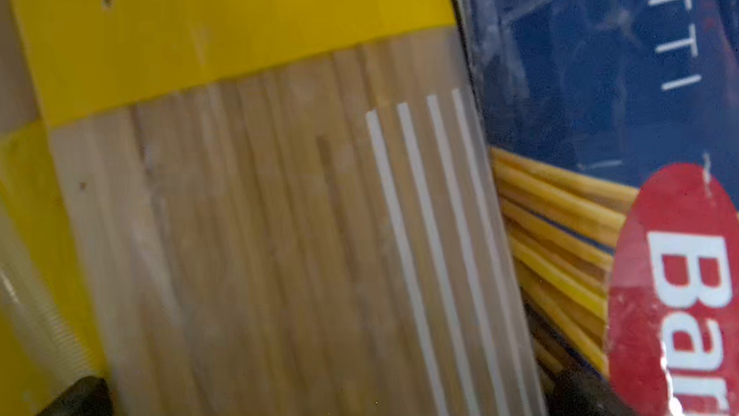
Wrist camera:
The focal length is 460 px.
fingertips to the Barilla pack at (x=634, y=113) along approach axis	0.7 inches
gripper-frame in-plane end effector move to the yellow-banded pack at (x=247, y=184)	0.5 inches to the left, 1.9 inches up
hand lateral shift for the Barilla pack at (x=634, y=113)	2.3 inches to the right
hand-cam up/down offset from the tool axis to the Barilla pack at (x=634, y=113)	2.2 inches up
